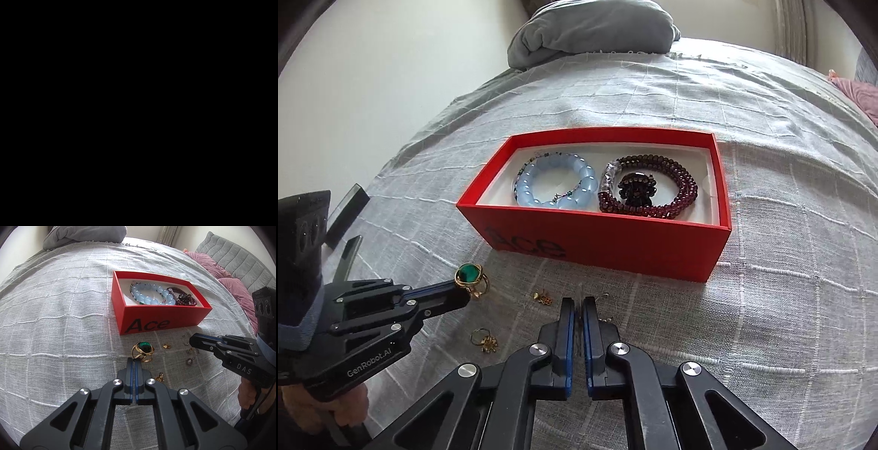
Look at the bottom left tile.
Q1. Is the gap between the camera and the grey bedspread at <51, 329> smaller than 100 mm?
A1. No

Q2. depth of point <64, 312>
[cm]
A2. 15.3 cm

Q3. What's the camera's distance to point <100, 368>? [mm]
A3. 124 mm

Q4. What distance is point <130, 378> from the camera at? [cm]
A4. 8.4 cm

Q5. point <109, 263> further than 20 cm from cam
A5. Yes

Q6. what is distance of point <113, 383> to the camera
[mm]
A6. 76 mm

